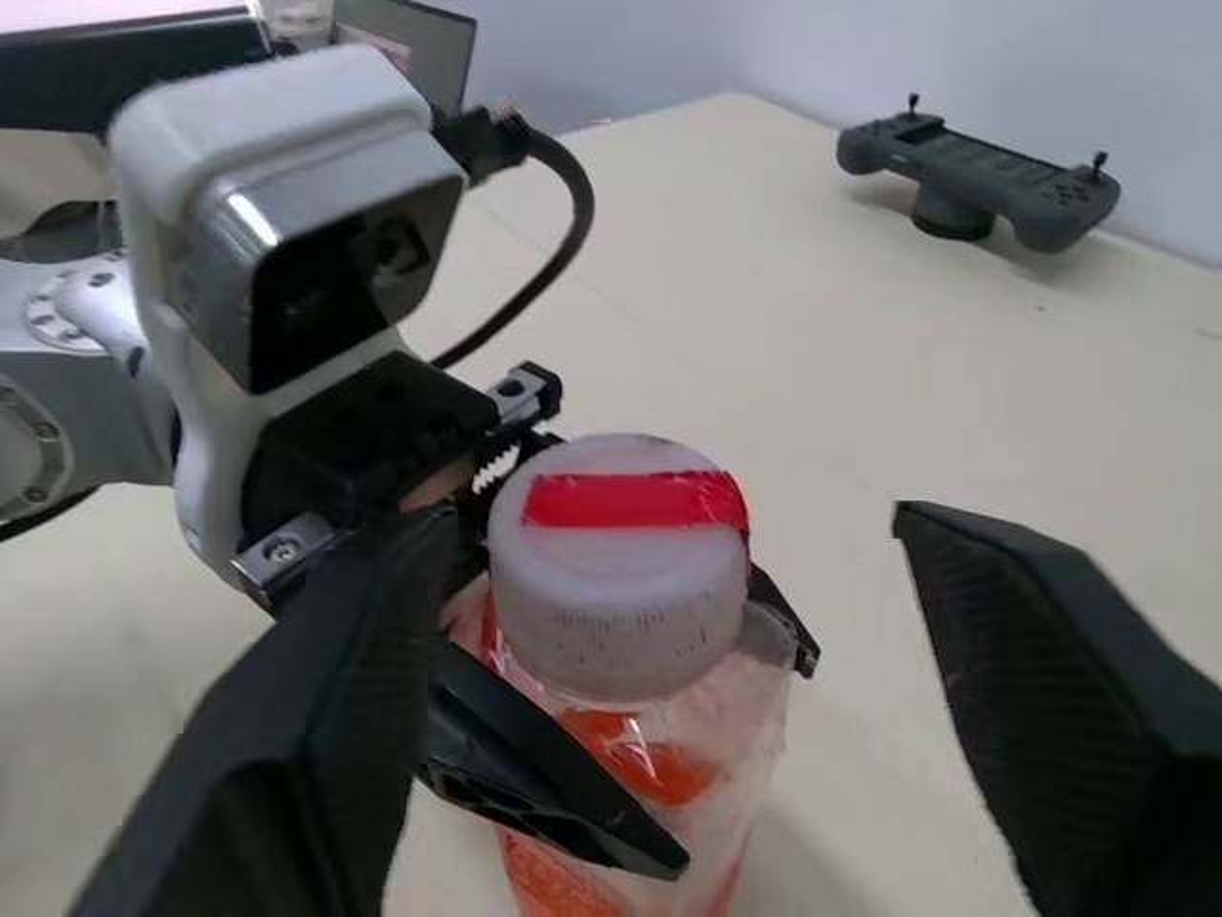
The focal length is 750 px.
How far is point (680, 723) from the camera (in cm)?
12.2
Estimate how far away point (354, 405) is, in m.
0.16
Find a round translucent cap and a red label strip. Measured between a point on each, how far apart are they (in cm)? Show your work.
Round translucent cap: pixel (613, 616), depth ≈ 10.4 cm
Red label strip: pixel (669, 497), depth ≈ 11.5 cm
Difference across the image ≈ 1.8 cm
Depth difference = 11.5 - 10.4 = 1.1 cm
Total distance = √(difference across the image² + depth difference²) = √(1.8² + 1.1²) = 2.1 cm
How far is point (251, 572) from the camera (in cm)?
13.6
